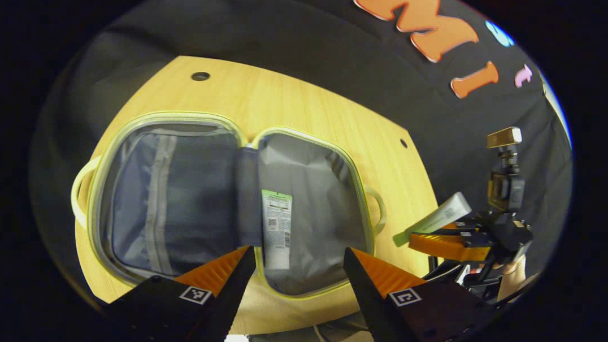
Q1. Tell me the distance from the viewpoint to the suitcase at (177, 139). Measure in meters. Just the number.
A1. 0.268

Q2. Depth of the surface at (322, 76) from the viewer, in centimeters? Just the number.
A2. 52.0

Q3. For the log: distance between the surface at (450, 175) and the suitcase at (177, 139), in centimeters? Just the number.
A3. 134.9

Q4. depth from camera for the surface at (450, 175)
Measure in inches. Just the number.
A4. 35.5

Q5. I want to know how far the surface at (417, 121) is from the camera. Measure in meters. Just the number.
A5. 0.731

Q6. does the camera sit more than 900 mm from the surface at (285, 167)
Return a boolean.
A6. False

